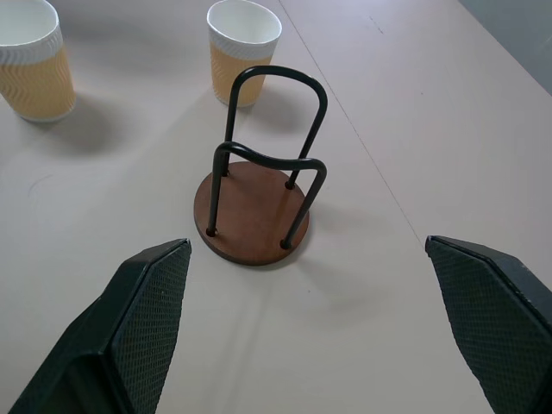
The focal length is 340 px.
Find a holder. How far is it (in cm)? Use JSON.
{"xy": [254, 212], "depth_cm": 30.9}
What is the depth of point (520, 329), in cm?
6.5
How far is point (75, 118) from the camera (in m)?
0.324
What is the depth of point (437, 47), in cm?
57.8
